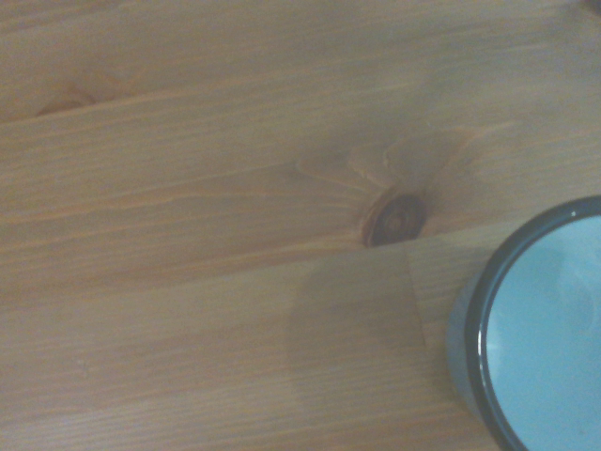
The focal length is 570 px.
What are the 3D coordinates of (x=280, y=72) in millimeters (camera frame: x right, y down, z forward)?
(-8, -77, 274)

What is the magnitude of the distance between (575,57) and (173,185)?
0.194 m

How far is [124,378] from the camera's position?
0.839 feet

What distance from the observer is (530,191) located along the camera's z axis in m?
0.253

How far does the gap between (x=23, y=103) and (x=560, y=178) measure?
25.6 centimetres

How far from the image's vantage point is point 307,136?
0.267 metres

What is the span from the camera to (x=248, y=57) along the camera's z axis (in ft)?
0.907

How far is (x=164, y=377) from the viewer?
0.254 metres

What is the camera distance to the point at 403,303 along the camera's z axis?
0.250m

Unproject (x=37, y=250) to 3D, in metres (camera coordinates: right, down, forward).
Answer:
(-0.123, 0.008, 0.270)

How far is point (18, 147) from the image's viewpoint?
279 millimetres

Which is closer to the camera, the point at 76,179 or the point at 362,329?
the point at 362,329

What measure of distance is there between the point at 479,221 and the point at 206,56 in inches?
5.95

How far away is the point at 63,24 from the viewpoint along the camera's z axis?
28.8cm

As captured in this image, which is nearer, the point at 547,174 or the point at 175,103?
the point at 547,174

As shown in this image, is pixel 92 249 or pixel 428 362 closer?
pixel 428 362

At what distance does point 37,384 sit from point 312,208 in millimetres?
148

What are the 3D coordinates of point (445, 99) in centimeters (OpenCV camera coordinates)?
(6.8, -6.2, 26.4)

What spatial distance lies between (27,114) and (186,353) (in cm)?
14.2

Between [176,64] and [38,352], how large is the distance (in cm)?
15.0

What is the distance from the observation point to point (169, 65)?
0.917 feet
